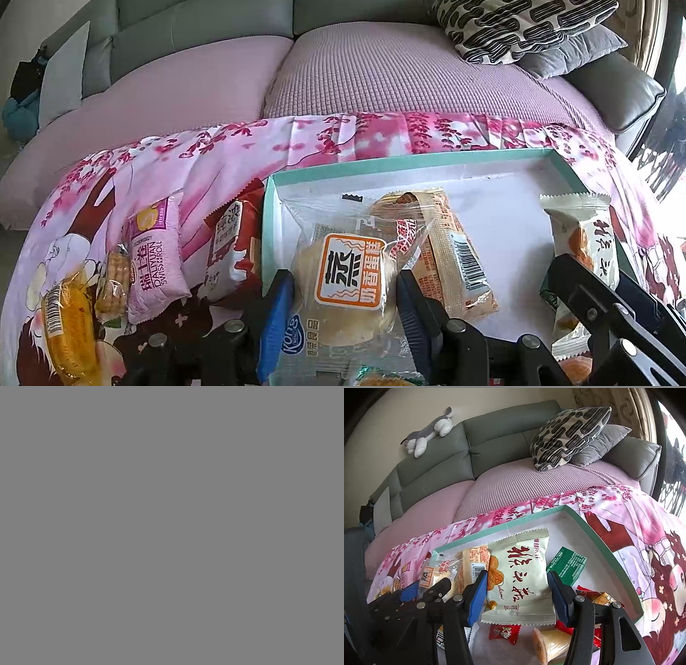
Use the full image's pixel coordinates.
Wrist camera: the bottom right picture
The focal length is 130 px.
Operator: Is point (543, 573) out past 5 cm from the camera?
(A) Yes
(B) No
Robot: (A)
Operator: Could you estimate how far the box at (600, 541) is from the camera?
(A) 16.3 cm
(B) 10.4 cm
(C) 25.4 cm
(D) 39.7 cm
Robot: (A)
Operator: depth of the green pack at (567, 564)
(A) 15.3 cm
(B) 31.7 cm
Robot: (A)
